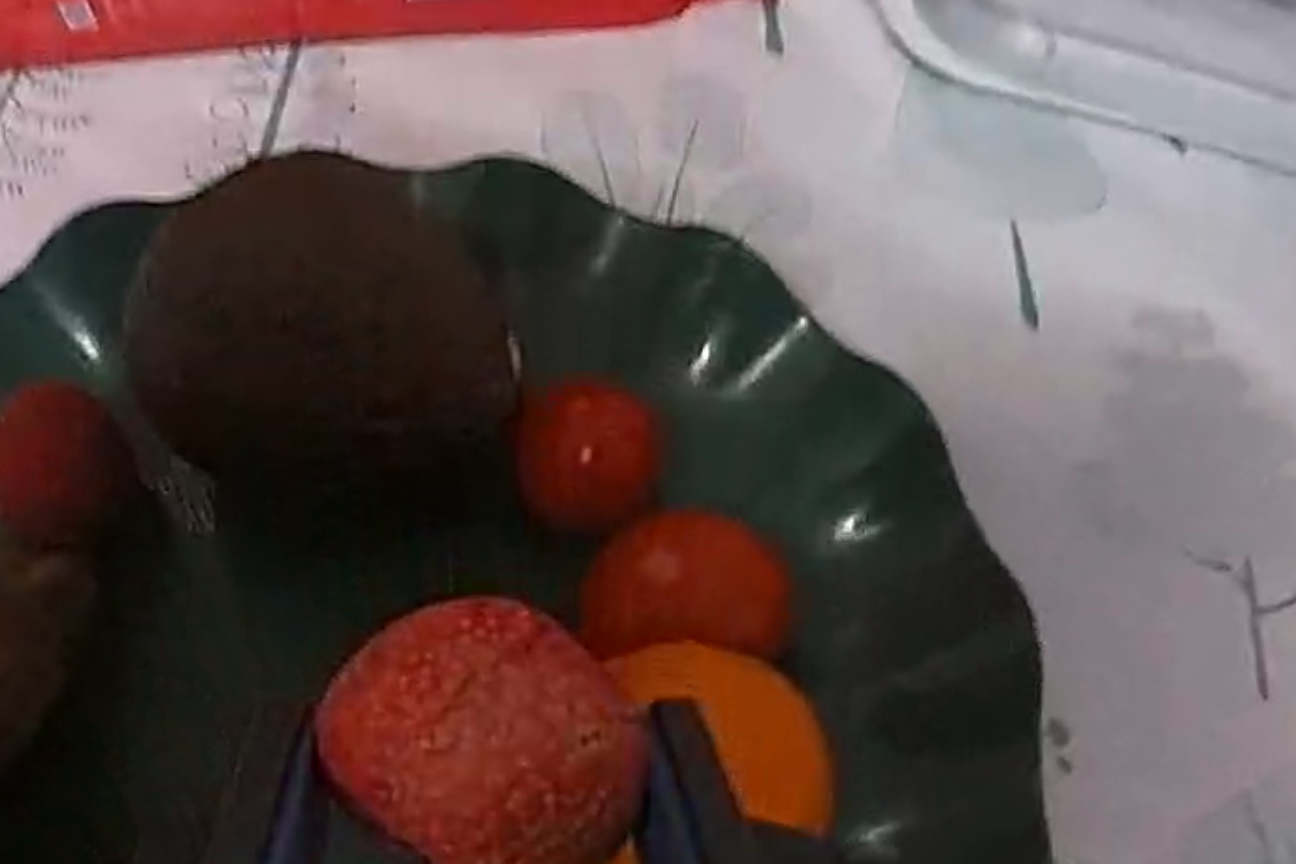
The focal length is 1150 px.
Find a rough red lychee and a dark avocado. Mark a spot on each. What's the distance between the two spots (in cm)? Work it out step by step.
Rough red lychee: pixel (485, 757), depth ≈ 10.0 cm
Dark avocado: pixel (315, 315), depth ≈ 18.4 cm
Gap in the image plane ≈ 5.5 cm
Depth gap = 18.4 − 10.0 = 8.4 cm
Total distance = √(gap in the image plane² + depth gap²) = √(5.5² + 8.4²) = 10.0 cm
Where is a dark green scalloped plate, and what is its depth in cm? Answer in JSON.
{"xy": [871, 437], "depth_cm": 20.4}
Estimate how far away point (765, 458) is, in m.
0.212
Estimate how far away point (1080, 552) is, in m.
0.213
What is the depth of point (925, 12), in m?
0.269
